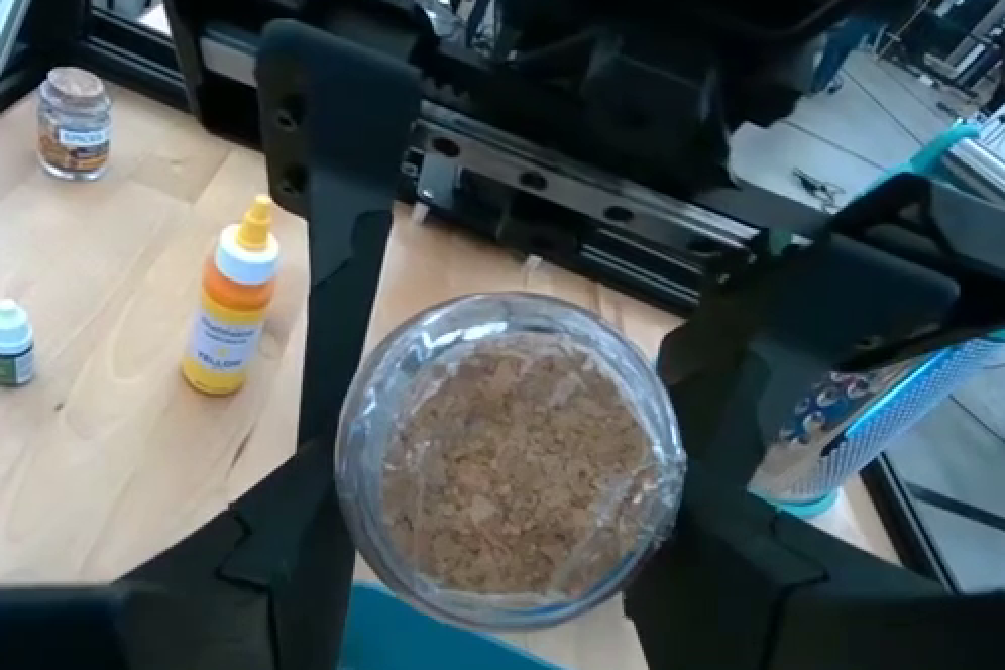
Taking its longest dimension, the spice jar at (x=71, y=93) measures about 6.7cm.
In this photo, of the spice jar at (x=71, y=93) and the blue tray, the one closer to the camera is the blue tray.
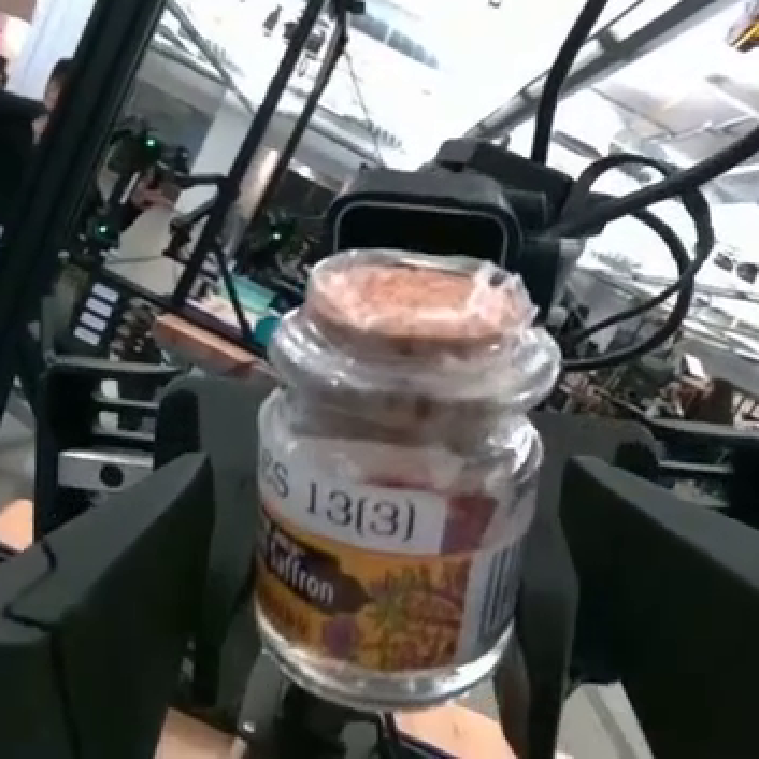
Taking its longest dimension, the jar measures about 6.2cm.
